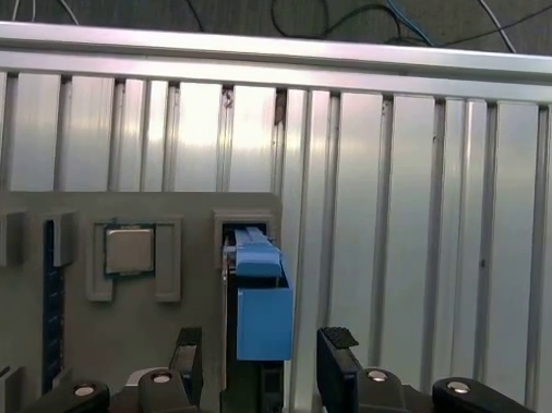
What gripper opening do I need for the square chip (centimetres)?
3.2
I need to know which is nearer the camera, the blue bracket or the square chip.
blue bracket
